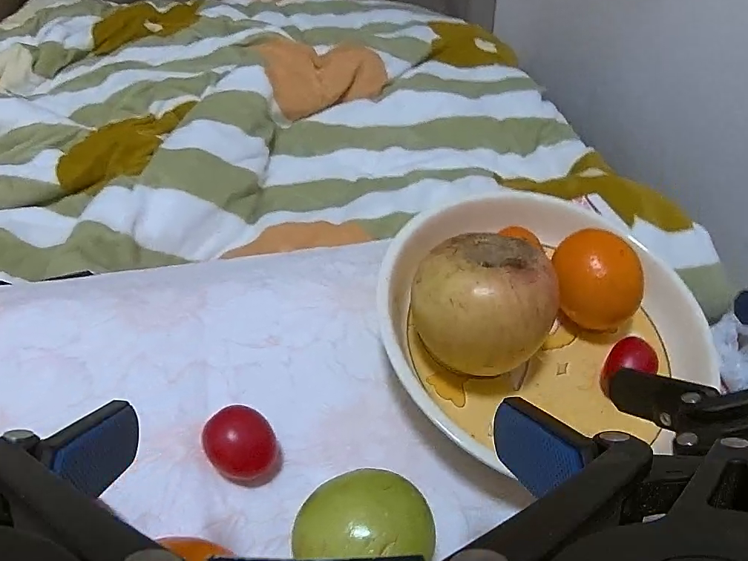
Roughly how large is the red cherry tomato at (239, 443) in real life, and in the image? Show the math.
True span ≈ 3.3 cm
Endpoints: (218, 411), (261, 476)
Span in the image = √((261 - 218)² + (476 - 411)²) = 78 px
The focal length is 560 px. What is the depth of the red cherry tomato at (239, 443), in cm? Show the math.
Depth = focal length × true span / span in the image = 560 × 3.3 / 78 = 23.7 cm
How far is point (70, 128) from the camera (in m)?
0.707
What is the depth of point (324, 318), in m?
0.298
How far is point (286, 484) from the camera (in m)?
0.233
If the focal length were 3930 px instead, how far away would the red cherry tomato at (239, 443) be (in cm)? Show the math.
Depth = focal length × true span / span in the image = 3930 × 3.3 / 78 = 166.3 cm
